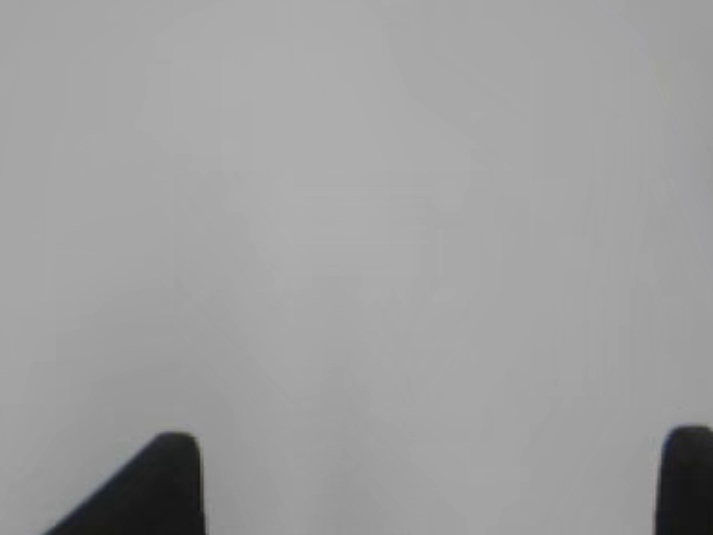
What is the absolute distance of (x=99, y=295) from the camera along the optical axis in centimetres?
39.7

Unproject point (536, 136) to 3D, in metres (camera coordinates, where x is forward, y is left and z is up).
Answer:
(0.473, -0.095, 0.070)

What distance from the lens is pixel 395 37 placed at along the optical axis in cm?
53.1

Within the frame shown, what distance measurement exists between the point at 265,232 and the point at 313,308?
0.168ft

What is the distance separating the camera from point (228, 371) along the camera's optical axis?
14.60 inches

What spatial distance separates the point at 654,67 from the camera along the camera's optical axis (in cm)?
51.6

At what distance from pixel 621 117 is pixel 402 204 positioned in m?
0.140

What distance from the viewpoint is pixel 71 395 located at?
0.364 meters

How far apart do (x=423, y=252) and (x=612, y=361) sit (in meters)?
0.097

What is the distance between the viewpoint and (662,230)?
1.400 ft

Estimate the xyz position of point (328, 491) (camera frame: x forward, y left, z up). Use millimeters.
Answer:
(335, 10, -81)

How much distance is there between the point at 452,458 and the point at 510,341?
0.062 metres

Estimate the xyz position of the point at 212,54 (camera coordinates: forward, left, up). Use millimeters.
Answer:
(516, 81, 120)

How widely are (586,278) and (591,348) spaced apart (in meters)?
0.040

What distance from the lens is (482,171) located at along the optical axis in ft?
1.487

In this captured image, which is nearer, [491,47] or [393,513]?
[393,513]

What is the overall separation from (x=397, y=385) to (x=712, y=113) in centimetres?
25.3

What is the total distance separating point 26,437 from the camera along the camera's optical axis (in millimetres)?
352

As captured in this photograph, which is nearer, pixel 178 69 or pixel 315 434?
pixel 315 434

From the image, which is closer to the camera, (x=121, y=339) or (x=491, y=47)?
(x=121, y=339)

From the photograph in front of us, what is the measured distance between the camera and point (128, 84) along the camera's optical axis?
0.497 metres
